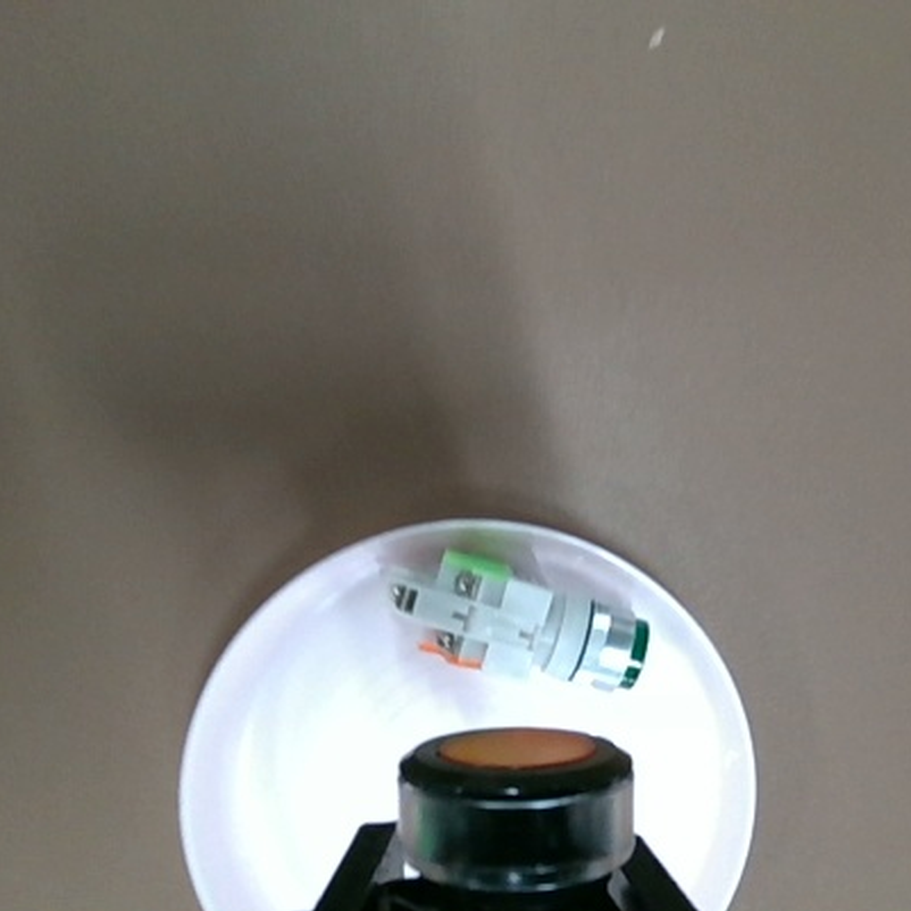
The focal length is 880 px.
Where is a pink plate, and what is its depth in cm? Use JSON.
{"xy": [266, 750], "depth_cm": 28.8}
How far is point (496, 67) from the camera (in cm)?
27.4
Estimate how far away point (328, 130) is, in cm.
27.2
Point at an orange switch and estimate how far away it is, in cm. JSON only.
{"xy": [516, 796], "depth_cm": 12.1}
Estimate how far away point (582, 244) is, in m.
0.283
